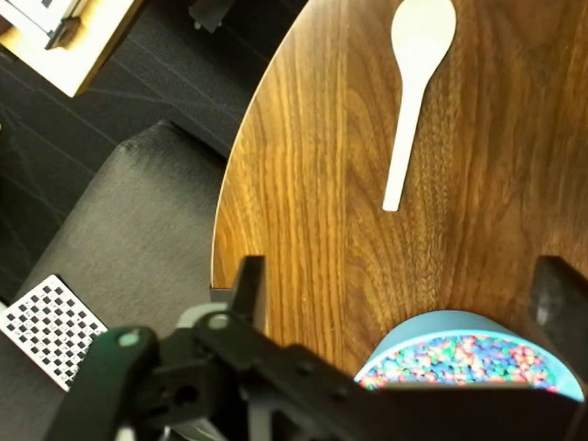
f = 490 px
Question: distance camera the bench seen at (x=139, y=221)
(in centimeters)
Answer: 115.9 cm.

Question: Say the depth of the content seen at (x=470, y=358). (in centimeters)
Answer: 36.1 cm.

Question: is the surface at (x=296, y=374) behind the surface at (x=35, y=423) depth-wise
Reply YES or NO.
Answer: NO.

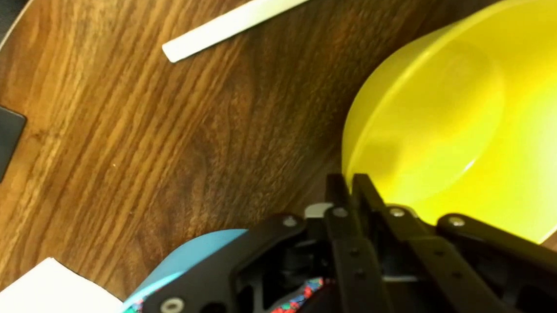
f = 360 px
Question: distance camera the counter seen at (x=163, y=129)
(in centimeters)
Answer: 22.0 cm.

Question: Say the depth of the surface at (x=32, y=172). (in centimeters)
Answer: 21.9 cm.

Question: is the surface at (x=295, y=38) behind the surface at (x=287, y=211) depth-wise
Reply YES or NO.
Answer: NO.

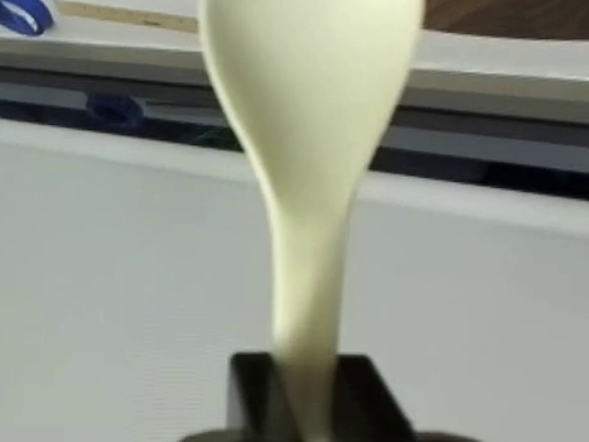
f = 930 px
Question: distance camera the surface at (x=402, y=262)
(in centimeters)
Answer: 101.6 cm.

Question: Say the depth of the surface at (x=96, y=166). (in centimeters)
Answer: 121.3 cm.

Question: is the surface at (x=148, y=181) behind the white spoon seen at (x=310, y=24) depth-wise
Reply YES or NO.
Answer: YES.

